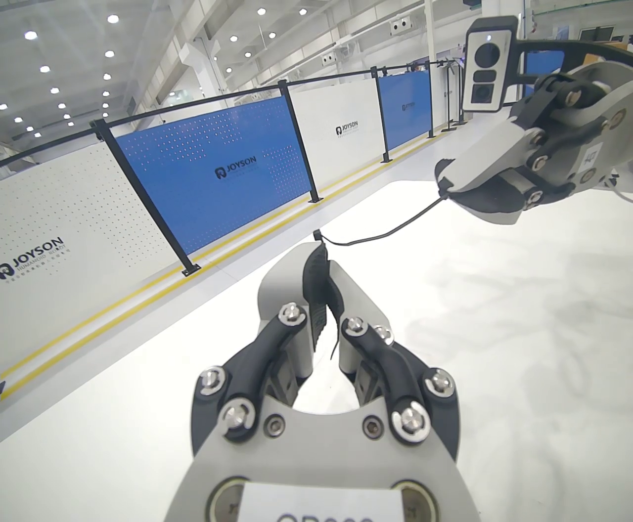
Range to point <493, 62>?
0.17 meters

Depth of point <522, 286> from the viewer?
0.27 meters

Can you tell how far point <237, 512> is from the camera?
0.05 meters

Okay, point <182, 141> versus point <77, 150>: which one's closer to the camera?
Point <77, 150>

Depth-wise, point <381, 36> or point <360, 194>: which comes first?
Point <360, 194>

